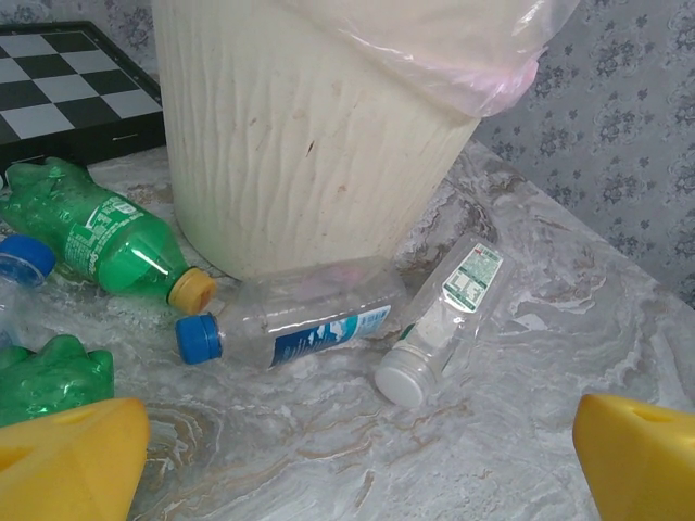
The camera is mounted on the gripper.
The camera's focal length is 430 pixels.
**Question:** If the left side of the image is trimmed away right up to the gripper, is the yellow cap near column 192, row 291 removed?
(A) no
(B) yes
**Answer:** (B)

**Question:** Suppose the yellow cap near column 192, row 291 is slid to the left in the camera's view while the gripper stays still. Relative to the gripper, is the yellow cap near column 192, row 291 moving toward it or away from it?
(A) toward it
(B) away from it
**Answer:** (B)

